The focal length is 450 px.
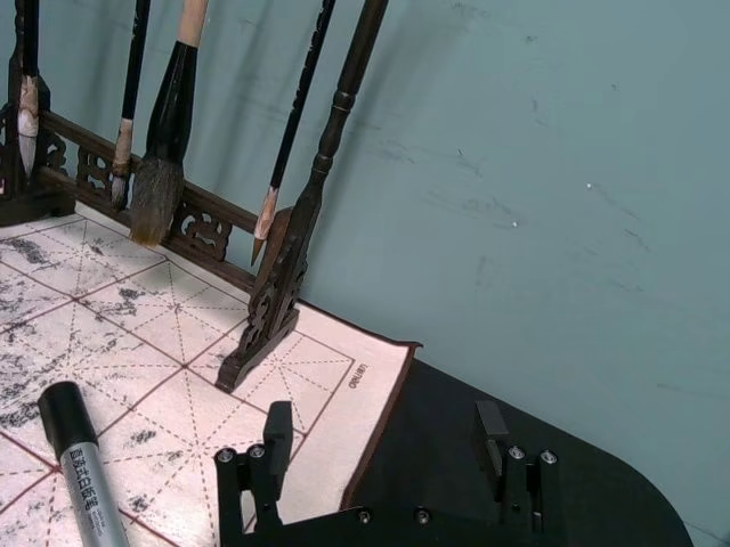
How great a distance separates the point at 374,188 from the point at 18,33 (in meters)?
0.285

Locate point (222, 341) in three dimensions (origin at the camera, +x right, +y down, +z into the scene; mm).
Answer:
(-113, 53, 355)

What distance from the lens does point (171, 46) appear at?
0.413 m

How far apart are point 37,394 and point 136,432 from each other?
6.2 centimetres

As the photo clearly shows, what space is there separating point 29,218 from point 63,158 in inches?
2.40

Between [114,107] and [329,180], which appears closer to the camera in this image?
[329,180]

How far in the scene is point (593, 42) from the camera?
1.034ft

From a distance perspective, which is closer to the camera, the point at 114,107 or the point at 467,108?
the point at 467,108

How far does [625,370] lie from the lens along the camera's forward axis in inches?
15.11

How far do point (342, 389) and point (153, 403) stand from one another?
137mm

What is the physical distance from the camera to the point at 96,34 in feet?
1.401

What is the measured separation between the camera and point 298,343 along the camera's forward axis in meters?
0.384

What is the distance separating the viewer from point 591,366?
1.284 feet

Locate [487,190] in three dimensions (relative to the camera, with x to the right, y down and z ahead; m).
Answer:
(0.100, -0.069, 0.368)

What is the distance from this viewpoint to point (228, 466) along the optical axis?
13.7 cm

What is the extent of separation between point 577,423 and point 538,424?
48 millimetres

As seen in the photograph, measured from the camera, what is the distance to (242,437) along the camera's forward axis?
0.938 ft

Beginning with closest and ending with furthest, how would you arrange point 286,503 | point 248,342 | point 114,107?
point 286,503 → point 248,342 → point 114,107

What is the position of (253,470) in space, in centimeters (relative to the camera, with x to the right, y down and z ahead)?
(-3.5, 6.1, 13.8)

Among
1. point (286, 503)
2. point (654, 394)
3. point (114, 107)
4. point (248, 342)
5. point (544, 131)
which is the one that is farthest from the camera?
point (114, 107)

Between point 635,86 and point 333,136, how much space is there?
0.222 metres

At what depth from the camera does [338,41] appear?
0.364 m

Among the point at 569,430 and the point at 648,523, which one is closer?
the point at 648,523
